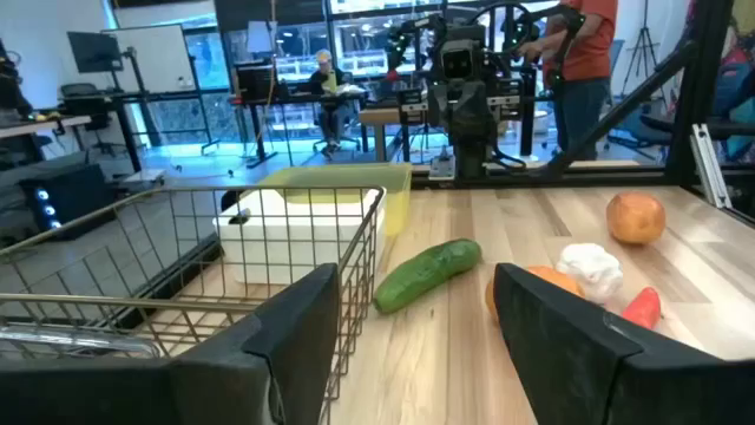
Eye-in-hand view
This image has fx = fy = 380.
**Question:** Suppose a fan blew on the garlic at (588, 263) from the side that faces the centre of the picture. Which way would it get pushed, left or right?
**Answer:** right

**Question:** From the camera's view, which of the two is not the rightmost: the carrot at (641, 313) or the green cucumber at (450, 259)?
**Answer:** the green cucumber

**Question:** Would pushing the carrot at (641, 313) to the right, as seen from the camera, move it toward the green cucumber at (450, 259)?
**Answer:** no

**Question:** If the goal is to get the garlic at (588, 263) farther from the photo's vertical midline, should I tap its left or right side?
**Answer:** left

